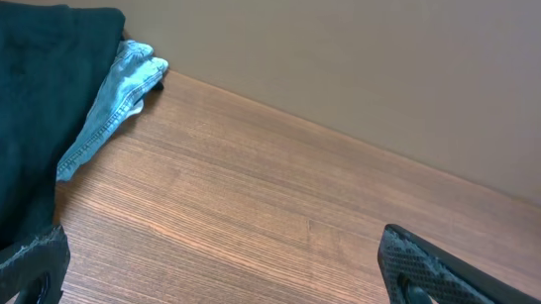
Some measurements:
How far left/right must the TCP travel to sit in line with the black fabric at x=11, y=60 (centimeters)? left by 21.9 cm
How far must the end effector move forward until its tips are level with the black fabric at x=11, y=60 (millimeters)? 249 mm
